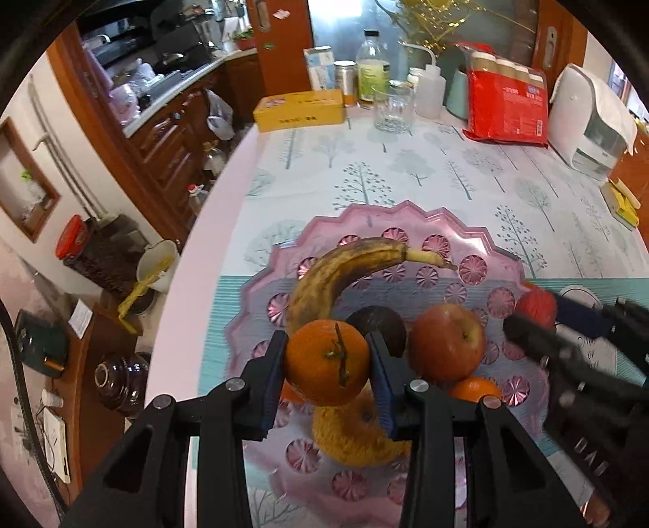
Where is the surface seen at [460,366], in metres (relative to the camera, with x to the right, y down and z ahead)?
(0.104, 0.069, 0.160)

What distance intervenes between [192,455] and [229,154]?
1736mm

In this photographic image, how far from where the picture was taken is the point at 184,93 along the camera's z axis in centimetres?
100.7

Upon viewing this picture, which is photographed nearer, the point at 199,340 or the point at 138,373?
the point at 199,340

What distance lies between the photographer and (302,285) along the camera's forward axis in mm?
185

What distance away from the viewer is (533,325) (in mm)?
93

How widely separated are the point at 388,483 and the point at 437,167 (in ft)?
1.385

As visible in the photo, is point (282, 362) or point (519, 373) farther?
point (519, 373)

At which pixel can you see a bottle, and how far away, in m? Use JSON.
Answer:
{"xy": [372, 77], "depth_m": 0.395}

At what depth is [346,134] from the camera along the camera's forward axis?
1.372 feet

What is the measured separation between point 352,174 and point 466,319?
27.0 centimetres

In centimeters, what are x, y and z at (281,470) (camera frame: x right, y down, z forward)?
(-2.9, 13.4, 13.2)

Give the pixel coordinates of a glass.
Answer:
[394, 112]

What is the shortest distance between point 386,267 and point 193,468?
0.282 meters

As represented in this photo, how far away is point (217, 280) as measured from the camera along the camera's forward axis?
28.5 cm

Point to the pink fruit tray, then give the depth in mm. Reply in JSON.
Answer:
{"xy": [479, 240], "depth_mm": 202}

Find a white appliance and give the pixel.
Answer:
(592, 122)

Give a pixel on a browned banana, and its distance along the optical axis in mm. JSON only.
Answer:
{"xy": [337, 272], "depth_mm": 191}

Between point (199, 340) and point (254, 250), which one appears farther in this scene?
point (254, 250)

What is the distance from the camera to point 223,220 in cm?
33.4

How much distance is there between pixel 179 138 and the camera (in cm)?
108.5

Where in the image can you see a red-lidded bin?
(77, 244)

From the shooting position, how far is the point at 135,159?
0.745m
